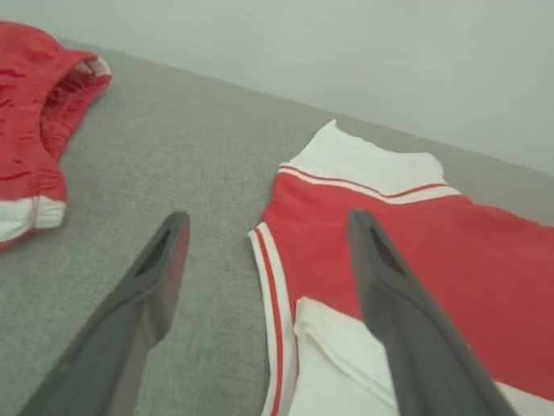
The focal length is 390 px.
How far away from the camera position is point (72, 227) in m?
0.221

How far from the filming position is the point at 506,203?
38.8cm

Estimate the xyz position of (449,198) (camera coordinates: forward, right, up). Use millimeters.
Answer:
(321, 140, 8)

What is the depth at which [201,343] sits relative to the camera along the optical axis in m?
0.195

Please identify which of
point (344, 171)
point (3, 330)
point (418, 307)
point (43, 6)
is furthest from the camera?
point (43, 6)

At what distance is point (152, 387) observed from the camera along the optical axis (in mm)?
176

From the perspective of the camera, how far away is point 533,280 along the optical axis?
0.297 m

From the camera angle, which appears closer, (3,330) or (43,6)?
(3,330)

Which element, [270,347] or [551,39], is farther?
[551,39]

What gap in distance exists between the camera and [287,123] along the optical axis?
387mm

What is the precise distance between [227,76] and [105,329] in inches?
22.94

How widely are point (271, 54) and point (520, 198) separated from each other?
1.258 feet

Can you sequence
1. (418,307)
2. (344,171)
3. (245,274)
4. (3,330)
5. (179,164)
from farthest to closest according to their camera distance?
(344,171), (179,164), (245,274), (3,330), (418,307)

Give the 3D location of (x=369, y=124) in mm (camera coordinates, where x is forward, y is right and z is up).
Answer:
(456, 106, 96)

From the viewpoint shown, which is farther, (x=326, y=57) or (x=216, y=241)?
(x=326, y=57)

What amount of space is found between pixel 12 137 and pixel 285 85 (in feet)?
1.493

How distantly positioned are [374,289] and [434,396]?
0.027 meters

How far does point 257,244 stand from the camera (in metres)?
0.236

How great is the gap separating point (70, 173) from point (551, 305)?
0.345m

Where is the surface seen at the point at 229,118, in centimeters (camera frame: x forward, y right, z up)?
(36.0, -4.3, 8.2)

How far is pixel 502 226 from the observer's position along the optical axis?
1.053ft

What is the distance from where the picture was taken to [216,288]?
0.715 feet

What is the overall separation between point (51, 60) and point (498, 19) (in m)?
0.578
